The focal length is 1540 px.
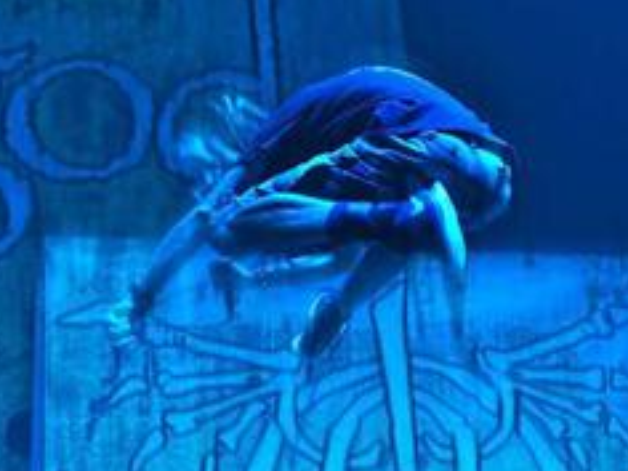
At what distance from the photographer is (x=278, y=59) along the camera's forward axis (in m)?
8.09

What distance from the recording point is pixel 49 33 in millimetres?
7875

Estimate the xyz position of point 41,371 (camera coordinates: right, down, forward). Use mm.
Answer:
(-1211, 602, 6926)

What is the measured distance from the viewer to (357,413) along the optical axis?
7.24m

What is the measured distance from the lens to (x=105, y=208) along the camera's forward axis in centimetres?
750

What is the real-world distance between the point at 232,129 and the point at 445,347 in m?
3.09

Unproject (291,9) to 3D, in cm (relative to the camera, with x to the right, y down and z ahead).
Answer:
(-12, -121, 822)

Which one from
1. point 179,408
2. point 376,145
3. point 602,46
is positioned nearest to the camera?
point 376,145

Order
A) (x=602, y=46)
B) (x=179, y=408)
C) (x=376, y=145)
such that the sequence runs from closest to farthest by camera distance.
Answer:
1. (x=376, y=145)
2. (x=179, y=408)
3. (x=602, y=46)

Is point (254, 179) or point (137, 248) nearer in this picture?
point (254, 179)

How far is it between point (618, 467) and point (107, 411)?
2.42 meters

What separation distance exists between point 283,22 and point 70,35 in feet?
3.69

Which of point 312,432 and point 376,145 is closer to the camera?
point 376,145

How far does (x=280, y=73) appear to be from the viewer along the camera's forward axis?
806 centimetres

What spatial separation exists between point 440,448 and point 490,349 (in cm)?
58

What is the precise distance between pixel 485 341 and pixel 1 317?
229 cm

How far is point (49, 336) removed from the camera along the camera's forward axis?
22.9 feet

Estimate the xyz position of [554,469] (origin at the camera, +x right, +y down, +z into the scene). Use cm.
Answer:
(113, 110, 724)

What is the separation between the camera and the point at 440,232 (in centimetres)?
402

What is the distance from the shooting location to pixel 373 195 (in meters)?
4.25

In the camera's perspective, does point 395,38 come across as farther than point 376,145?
Yes

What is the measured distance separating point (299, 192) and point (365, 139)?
0.23 m

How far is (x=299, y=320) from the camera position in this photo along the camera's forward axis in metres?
7.50
